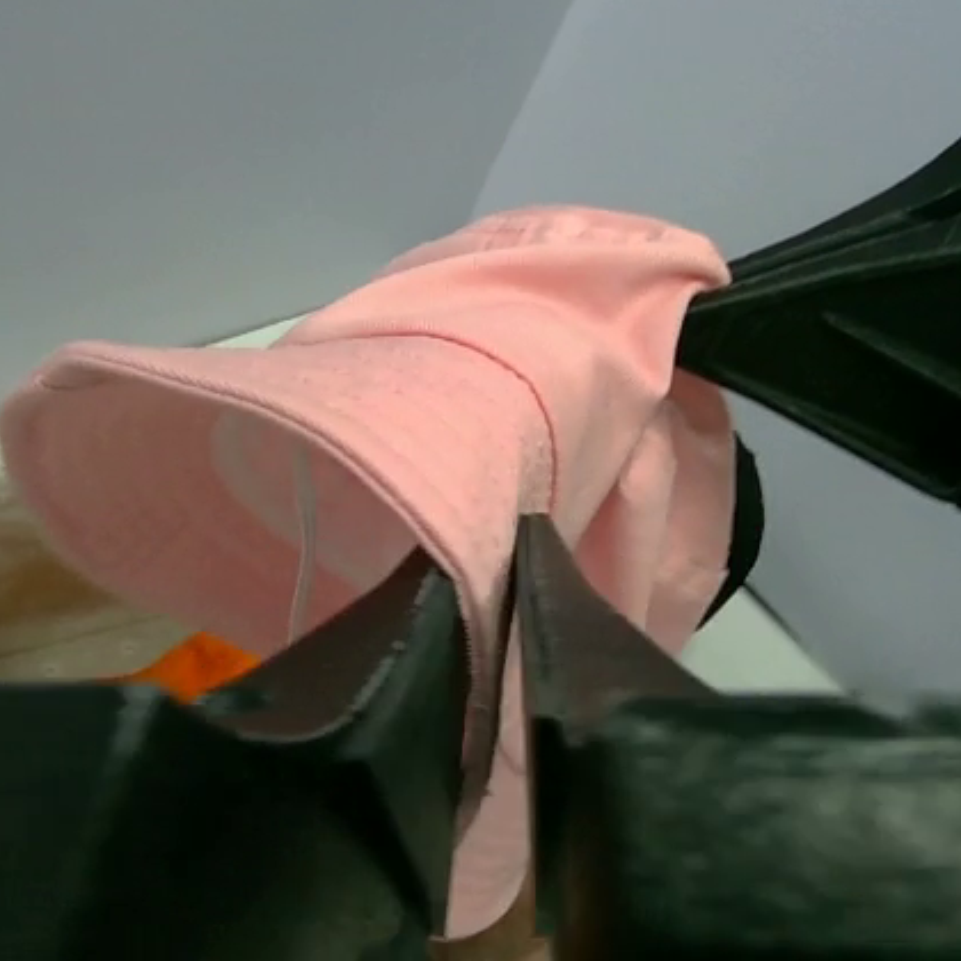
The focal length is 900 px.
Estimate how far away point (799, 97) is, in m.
0.782
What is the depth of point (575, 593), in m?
0.104
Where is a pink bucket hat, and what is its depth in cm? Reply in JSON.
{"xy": [493, 383], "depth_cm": 14.4}
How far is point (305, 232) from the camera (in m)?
0.820
